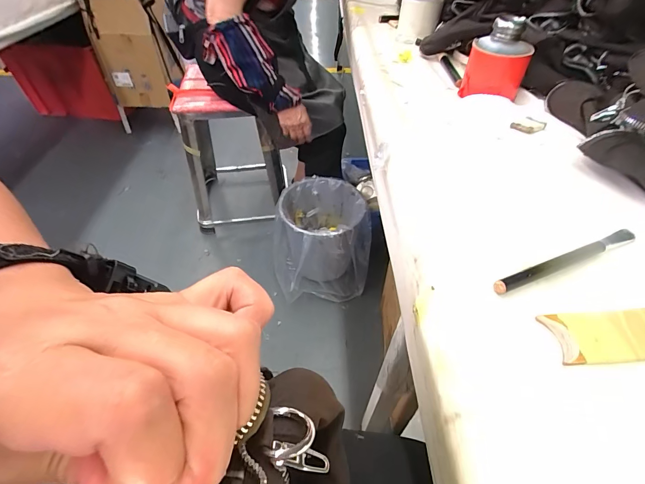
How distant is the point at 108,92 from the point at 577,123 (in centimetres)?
225.8

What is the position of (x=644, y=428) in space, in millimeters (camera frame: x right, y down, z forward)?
(195, 113, 207)

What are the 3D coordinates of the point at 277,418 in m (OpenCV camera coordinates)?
(-0.020, 0.081, 0.157)

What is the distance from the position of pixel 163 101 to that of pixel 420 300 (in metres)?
2.029

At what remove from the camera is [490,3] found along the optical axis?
0.565 m

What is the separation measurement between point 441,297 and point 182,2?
3.425 feet

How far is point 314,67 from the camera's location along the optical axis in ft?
3.892

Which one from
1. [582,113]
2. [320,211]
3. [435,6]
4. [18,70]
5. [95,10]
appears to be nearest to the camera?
[582,113]

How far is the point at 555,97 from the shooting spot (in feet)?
1.545

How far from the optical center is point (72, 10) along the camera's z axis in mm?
1653

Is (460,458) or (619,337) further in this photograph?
(619,337)

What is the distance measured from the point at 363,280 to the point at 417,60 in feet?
2.356

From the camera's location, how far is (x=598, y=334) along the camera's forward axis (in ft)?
0.737

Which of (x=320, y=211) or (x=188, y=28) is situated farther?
(x=320, y=211)

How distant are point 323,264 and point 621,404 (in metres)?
0.877

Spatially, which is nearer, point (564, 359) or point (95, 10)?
point (564, 359)

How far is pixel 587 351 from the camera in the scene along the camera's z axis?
219mm

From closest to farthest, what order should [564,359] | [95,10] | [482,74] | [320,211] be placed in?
[564,359]
[482,74]
[320,211]
[95,10]

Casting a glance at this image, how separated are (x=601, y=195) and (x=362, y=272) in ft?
2.721

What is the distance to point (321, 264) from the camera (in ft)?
3.503

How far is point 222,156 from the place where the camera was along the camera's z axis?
2019 millimetres

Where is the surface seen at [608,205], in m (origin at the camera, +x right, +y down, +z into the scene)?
(0.295, -0.038, 0.353)

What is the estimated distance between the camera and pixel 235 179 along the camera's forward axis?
1.724 m
